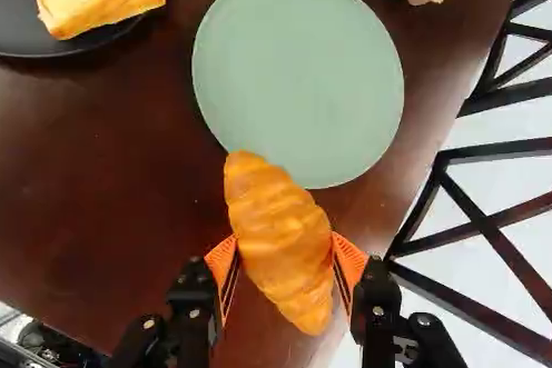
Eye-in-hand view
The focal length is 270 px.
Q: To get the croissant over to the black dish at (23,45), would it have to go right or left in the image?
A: Left.
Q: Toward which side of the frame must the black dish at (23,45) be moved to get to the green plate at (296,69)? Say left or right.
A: Right.
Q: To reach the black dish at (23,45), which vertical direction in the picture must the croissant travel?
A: Up.
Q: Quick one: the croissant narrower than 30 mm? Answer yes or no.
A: No.
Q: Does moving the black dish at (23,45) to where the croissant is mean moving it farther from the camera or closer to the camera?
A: Closer.
